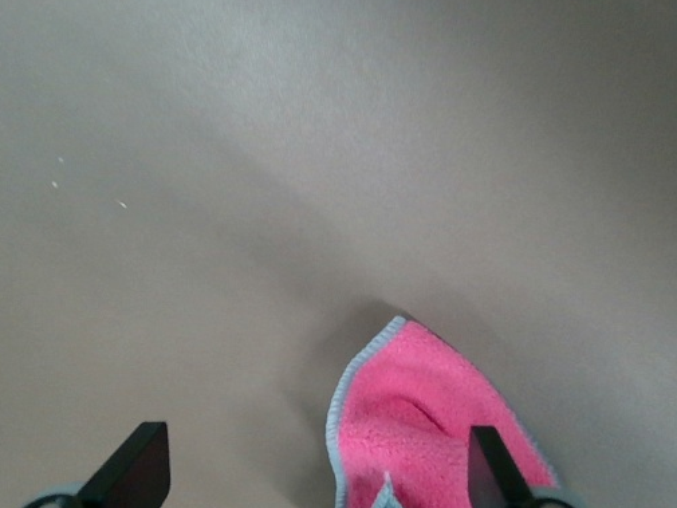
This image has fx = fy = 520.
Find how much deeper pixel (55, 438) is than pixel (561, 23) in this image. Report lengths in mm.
49 millimeters behind.
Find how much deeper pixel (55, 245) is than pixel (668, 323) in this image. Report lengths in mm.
38 millimeters behind.
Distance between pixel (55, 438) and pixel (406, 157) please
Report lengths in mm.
Close to 239 millimeters.
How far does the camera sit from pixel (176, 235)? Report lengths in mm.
267 millimeters from the camera.
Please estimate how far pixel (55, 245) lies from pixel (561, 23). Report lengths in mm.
roughly 276 millimeters
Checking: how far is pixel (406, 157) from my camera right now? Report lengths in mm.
249 millimeters, roughly.
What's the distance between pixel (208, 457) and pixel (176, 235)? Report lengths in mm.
That's roughly 117 millimeters.
